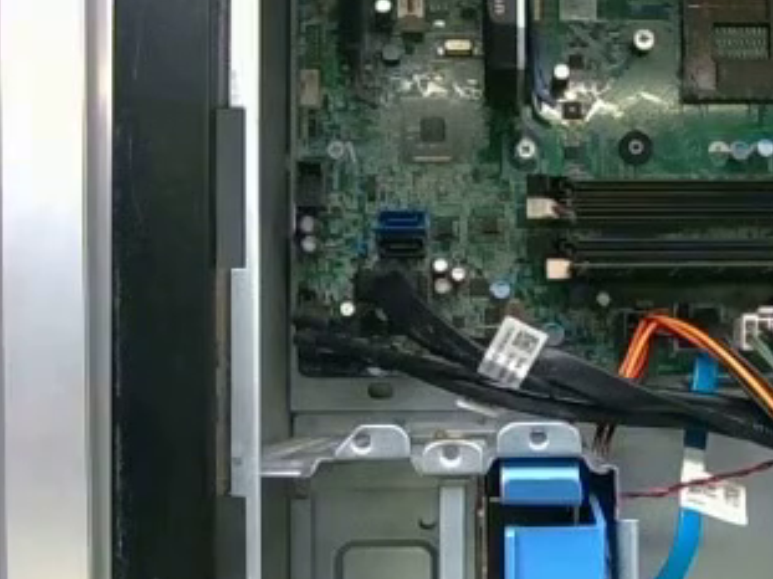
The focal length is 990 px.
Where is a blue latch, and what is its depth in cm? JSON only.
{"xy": [555, 562], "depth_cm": 20.3}
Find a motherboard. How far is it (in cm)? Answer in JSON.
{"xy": [567, 26], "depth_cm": 34.9}
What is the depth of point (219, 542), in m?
0.19
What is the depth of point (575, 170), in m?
0.35
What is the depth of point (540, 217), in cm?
32.7
